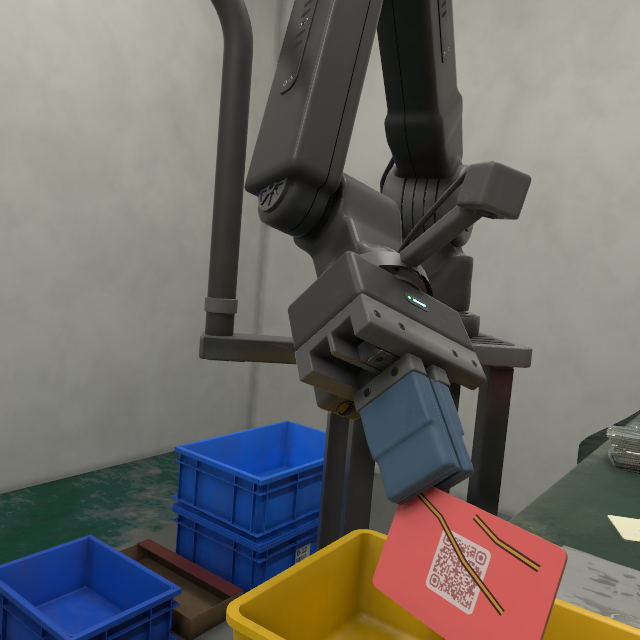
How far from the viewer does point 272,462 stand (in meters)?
2.260

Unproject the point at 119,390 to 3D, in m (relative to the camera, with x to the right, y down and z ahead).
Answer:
(-0.890, 0.313, 2.683)

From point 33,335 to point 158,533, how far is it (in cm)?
90.8

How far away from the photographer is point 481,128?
2.547m

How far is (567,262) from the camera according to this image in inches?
92.54

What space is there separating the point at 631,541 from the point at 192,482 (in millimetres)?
1533

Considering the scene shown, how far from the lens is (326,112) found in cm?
36.4

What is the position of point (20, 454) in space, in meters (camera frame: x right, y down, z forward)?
(-1.168, 0.525, 2.356)

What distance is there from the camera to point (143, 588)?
5.137 feet

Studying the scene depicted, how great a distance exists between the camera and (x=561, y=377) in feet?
7.790

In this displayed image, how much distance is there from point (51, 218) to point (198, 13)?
3.950 feet

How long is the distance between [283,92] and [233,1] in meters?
0.315

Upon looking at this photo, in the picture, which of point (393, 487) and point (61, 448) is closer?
point (393, 487)

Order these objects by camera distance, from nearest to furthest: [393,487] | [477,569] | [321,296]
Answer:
[477,569]
[393,487]
[321,296]

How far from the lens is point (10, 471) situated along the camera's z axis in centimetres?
233.3

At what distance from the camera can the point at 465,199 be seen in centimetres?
29.1

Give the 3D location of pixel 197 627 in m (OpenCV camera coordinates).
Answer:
(-0.313, 0.786, 1.543)

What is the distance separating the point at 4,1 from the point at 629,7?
2231mm

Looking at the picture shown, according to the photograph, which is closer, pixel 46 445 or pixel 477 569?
pixel 477 569

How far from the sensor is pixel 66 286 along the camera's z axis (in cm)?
242.3

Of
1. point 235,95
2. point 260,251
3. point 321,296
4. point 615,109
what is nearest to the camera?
point 321,296

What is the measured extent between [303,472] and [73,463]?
1.227m

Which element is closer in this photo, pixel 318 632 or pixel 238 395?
pixel 318 632
